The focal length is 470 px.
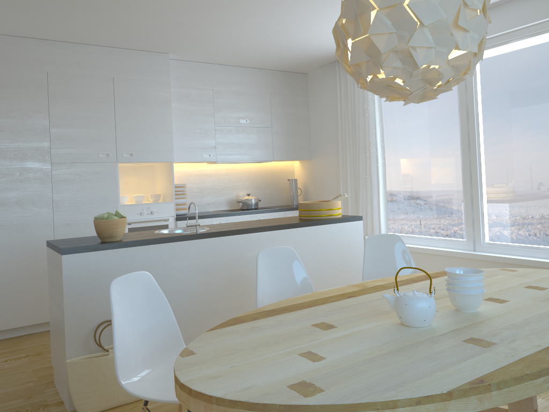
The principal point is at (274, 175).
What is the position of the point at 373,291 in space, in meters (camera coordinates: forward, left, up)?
(2.31, -0.48, -0.56)

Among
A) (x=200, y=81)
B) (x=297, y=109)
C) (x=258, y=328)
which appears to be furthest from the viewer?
(x=297, y=109)

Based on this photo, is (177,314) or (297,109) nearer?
(177,314)

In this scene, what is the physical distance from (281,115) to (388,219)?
1.90 meters

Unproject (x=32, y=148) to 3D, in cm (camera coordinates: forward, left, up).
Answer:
(432, 221, 25)

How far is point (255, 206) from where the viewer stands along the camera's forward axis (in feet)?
19.5

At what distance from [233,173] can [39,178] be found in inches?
94.6

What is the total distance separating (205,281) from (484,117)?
114 inches

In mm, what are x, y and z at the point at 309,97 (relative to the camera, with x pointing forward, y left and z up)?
(6315, -467, 1046)

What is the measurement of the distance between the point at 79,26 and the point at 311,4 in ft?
6.55

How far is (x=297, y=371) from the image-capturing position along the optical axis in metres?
1.38

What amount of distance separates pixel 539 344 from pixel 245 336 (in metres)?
0.97

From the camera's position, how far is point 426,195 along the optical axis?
4892 mm

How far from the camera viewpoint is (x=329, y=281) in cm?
387

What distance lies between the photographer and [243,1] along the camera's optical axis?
3718mm

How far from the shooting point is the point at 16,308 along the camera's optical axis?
166 inches

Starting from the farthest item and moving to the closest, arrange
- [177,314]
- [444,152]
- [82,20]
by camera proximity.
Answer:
[444,152], [82,20], [177,314]

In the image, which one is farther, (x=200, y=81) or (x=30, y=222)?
(x=200, y=81)

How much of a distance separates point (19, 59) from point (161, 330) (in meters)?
3.28

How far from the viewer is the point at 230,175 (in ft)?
20.0

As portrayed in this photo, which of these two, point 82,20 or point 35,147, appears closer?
point 82,20

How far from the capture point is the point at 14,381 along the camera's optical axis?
10.7 ft

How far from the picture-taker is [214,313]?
3289mm
